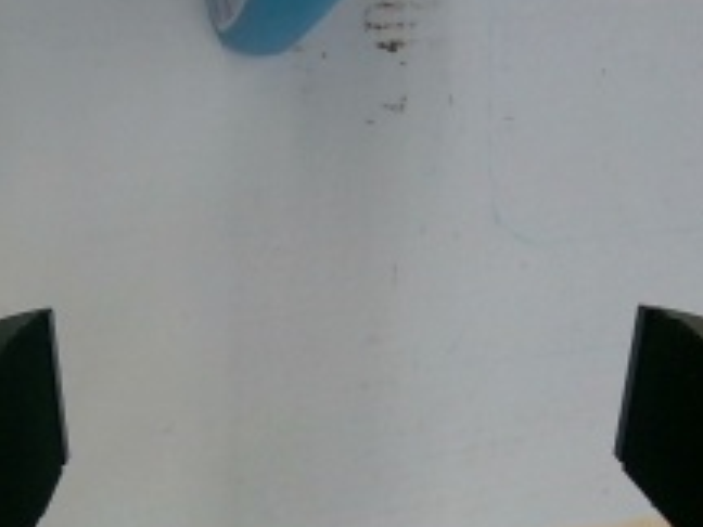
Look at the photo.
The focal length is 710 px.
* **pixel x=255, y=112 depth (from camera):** 38.6 centimetres
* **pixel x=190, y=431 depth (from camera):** 38.8 centimetres
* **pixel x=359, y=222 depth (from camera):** 41.1 centimetres
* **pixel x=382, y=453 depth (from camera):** 42.8 centimetres
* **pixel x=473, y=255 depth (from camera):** 43.7 centimetres
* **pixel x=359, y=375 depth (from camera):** 41.9 centimetres
